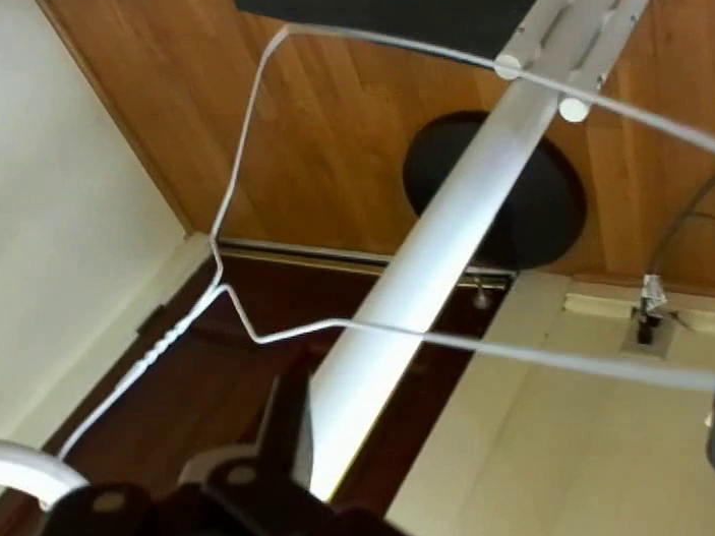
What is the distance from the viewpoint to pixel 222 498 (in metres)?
0.108

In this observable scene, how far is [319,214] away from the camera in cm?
175.1

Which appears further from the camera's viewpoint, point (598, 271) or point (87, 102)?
point (87, 102)

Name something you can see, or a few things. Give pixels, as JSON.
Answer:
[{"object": "hanger", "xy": [512, 349]}]

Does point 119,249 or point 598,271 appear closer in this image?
point 598,271

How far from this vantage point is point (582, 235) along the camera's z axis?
1.375 m

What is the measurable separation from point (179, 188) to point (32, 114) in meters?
0.408

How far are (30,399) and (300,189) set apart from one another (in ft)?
2.596

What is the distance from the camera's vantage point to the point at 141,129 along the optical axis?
187.8 centimetres

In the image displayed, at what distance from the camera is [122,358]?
1767 mm

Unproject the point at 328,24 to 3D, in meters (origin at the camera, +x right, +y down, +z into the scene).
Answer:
(-0.051, -0.423, 1.327)

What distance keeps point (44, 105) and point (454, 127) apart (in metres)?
0.980

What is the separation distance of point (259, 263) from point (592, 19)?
4.460ft

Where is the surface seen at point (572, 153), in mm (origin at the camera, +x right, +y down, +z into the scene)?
(361, -193, 1259)

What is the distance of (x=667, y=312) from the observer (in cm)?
129.3

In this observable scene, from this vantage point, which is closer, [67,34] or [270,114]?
[270,114]

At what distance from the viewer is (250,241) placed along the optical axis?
76.52 inches

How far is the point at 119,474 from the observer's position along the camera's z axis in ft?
4.885
